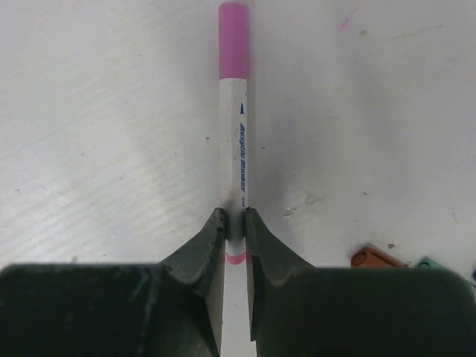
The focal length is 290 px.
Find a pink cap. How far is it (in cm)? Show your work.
Location: (233, 41)
Edge pixels: (219, 40), (248, 40)
Size in pixels = 248 - 219 = 29 px
Physical size ≈ 1.3 cm
Depth = focal length × physical size / size in pixels = 290 × 1.3 / 29 = 13.0 cm
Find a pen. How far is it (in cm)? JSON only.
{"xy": [238, 152], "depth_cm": 13.6}
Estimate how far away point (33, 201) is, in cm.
15.3
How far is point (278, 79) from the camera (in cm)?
13.6
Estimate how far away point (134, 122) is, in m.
0.14
